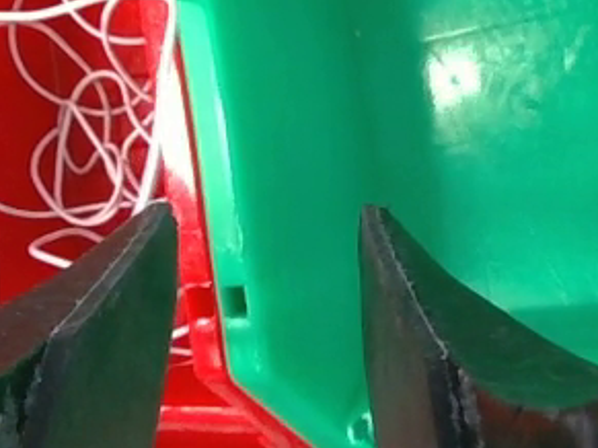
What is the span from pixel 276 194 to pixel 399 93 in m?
0.068

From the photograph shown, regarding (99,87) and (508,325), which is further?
(99,87)

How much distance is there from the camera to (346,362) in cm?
20.9

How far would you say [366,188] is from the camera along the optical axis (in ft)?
0.772

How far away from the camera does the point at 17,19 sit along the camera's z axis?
25.5 centimetres

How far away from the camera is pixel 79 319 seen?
0.306 ft

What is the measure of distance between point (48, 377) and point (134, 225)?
5.7cm

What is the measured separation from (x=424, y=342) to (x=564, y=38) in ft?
0.496

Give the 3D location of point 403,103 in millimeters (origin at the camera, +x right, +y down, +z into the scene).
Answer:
(31, -35, 235)

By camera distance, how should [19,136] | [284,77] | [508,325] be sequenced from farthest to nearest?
[19,136] > [284,77] > [508,325]

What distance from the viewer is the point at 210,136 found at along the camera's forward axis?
0.177 metres

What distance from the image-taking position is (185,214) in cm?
18.3

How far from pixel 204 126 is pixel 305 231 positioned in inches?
1.49

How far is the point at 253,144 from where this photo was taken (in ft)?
0.589

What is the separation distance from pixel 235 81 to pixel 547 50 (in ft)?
0.299

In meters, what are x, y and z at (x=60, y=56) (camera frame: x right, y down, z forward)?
(-0.085, -0.060, 0.283)

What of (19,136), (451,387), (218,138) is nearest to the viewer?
(451,387)

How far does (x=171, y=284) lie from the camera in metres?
0.144

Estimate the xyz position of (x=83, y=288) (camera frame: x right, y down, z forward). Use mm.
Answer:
(-27, 8, 104)

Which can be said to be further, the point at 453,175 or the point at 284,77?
the point at 453,175

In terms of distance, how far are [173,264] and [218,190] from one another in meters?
0.035

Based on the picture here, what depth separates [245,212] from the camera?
177mm

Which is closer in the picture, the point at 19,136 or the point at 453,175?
the point at 453,175
